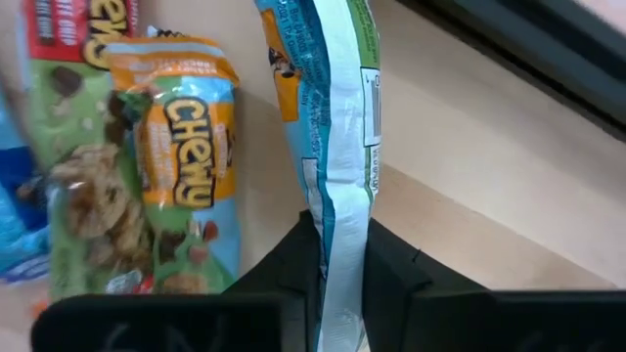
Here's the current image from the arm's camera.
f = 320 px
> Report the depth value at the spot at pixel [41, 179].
Approximately 11.0 centimeters.
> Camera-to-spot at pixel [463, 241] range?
Approximately 13.2 centimeters.
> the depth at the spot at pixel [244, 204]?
Approximately 12.5 centimeters.
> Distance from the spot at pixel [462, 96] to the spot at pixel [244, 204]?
Approximately 9.3 centimeters.
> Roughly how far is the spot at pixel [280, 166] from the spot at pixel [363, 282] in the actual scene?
Approximately 5.5 centimeters.
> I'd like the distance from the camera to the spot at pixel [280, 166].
Approximately 12.4 centimeters.
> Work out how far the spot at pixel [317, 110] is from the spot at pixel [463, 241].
Approximately 9.1 centimeters.
